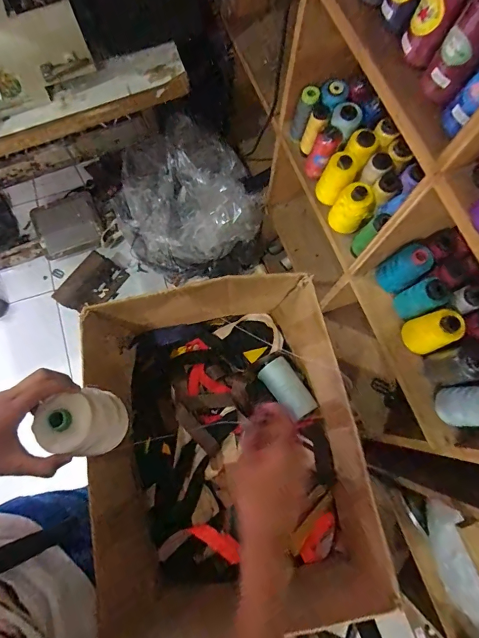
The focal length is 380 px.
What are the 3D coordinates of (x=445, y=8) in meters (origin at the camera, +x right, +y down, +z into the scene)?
(0.203, -0.307, 0.367)

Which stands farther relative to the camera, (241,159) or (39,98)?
(241,159)

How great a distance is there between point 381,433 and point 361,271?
1.547 ft

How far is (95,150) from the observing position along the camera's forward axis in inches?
54.22

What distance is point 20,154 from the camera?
1.256m

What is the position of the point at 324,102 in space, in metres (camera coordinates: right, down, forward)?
(0.154, -0.396, 0.679)

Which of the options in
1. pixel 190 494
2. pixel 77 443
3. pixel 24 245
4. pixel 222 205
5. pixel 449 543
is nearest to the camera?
pixel 77 443

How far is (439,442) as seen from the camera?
67.5 cm

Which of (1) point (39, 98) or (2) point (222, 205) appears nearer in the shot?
(1) point (39, 98)

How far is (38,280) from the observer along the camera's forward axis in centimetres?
142.0

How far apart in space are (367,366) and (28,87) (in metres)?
0.992

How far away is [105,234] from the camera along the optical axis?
1386 millimetres

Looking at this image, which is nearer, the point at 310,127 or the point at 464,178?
the point at 464,178

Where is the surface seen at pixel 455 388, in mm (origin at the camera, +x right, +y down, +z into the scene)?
(343, 107, 645)

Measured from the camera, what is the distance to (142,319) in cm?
66.3

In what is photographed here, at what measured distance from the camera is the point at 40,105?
28.89 inches

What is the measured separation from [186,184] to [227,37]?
38.4 centimetres

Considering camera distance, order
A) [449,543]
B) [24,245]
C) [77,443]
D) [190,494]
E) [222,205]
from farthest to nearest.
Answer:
[24,245] > [222,205] > [449,543] > [190,494] > [77,443]

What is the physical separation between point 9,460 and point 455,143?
551 millimetres

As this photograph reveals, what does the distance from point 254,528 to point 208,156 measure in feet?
3.278

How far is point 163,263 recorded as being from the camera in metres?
1.317

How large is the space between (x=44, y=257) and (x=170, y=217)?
2.011 ft

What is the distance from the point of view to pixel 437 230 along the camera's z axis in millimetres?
618
